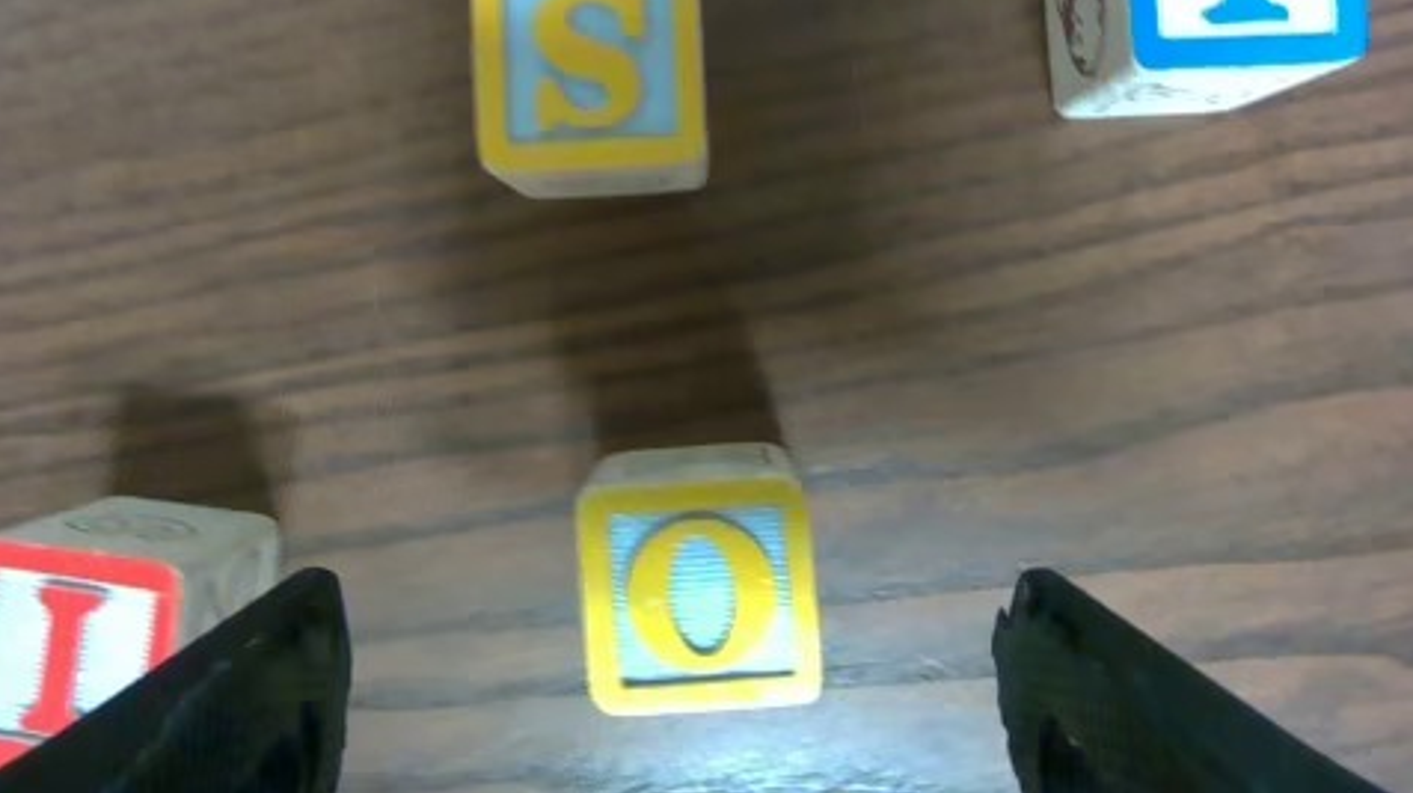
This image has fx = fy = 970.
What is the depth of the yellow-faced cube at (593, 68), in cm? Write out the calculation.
Actual span ≈ 3.0 cm
Opposite edges: (477, 74), (702, 64)
Span in pixels = √((702 − 477)² + (74 − 64)²) = 225 px
Depth = focal length × actual span / span in pixels = 970 × 3.0 / 225 = 12.9 cm
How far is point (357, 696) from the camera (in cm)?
15.6
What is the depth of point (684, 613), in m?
0.123
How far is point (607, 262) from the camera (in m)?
0.156
